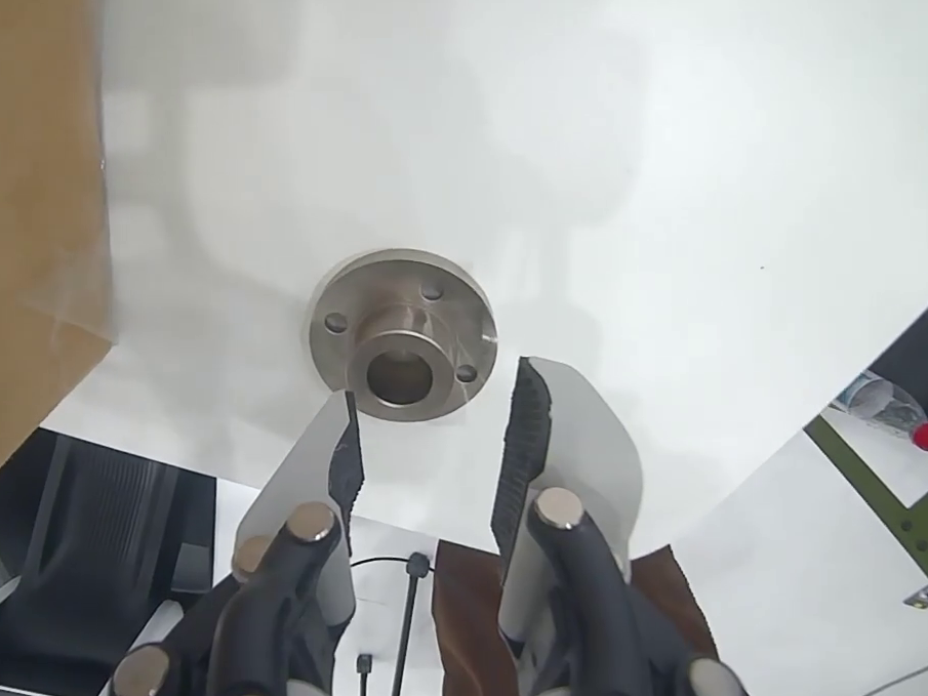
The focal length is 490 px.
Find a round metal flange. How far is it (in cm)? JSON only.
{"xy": [401, 329], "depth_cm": 13.0}
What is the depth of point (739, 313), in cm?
14.4
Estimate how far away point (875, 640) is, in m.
1.50
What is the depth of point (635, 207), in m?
0.13
